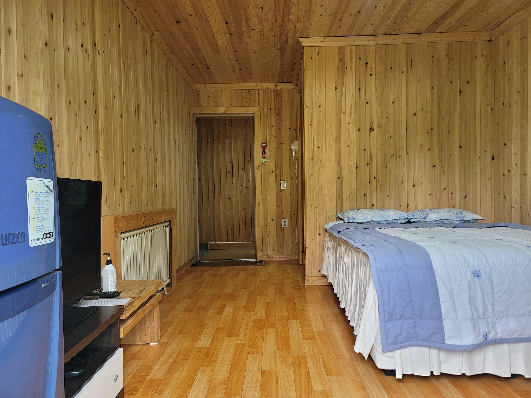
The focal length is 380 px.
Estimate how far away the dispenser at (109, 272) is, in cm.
217.5
